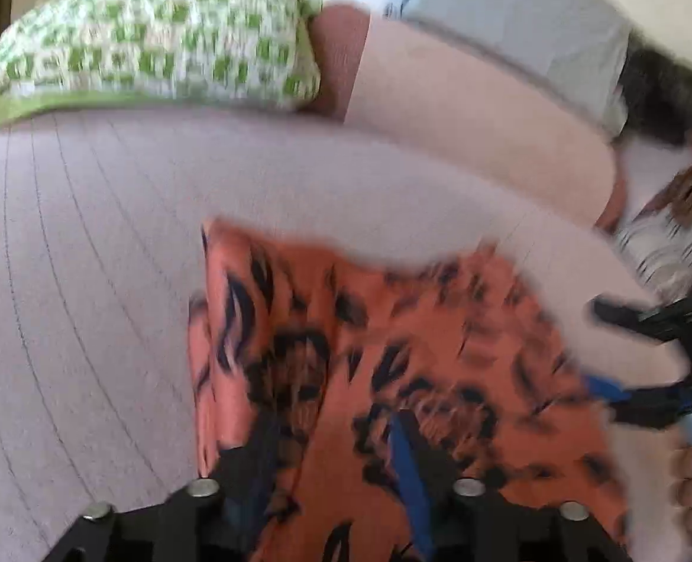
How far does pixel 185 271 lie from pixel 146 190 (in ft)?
0.365

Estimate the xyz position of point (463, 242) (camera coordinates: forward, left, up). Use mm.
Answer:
(374, -126, 43)

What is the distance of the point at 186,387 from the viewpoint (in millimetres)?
164

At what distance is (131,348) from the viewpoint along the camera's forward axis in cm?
16.8

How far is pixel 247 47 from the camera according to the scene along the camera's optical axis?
1.252 ft

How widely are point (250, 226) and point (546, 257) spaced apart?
1.236 feet

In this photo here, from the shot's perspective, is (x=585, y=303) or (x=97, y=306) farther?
(x=585, y=303)

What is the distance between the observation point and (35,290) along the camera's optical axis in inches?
6.63

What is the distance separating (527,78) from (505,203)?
1.098 ft

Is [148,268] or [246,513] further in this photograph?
[148,268]

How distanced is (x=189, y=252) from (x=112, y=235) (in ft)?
0.209

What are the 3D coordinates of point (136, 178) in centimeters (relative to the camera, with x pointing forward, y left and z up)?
(28.0, 18.6, 9.8)

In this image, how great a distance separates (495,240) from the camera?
40.9cm

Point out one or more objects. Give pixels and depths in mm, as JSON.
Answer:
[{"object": "pink bolster", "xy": [482, 97], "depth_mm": 566}, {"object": "pale pink quilted bed", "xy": [38, 304], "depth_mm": 163}]

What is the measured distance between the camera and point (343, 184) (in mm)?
379

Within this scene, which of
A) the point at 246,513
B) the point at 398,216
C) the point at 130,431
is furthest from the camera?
the point at 398,216

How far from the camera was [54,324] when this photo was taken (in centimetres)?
15.9

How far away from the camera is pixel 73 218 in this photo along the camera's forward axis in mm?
222
